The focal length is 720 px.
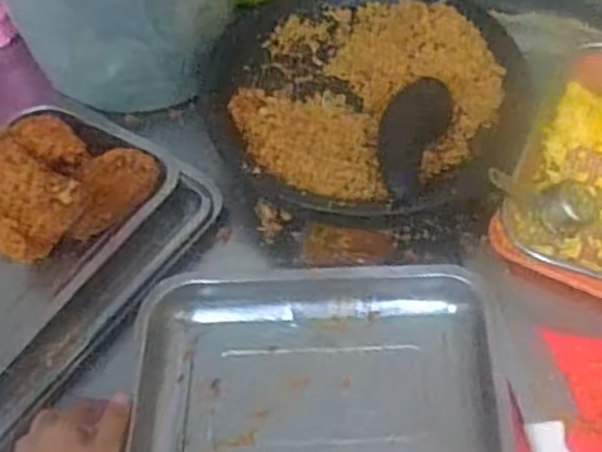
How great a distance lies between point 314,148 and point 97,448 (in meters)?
0.340

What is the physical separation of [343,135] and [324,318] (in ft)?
0.642

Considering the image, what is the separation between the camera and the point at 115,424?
0.562m

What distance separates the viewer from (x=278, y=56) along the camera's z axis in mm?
808

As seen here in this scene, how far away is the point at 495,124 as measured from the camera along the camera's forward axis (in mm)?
727

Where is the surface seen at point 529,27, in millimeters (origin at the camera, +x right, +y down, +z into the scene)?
(256, -224, 789)

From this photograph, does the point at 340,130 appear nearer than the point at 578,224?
No

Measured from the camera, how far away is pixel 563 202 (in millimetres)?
661

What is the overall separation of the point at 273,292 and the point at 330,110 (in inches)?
8.27

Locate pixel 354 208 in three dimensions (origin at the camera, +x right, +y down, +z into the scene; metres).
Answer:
(0.050, -0.016, 0.669)

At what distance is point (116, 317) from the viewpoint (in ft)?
2.239

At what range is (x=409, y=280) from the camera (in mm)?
653

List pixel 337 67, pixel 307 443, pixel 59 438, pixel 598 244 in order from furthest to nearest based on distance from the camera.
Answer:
pixel 337 67 > pixel 598 244 > pixel 307 443 > pixel 59 438

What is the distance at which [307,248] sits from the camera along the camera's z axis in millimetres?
712

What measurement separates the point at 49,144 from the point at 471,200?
418 millimetres

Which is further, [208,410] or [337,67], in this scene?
[337,67]

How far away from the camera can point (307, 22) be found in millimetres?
831

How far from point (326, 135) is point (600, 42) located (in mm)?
332

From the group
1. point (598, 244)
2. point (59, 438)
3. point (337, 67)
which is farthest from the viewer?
point (337, 67)

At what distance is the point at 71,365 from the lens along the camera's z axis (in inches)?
25.96

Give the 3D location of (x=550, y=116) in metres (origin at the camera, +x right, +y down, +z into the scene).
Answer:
(0.261, -0.115, 0.732)

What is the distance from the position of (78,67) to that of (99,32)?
4.4 centimetres

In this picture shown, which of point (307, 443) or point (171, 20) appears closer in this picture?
point (307, 443)
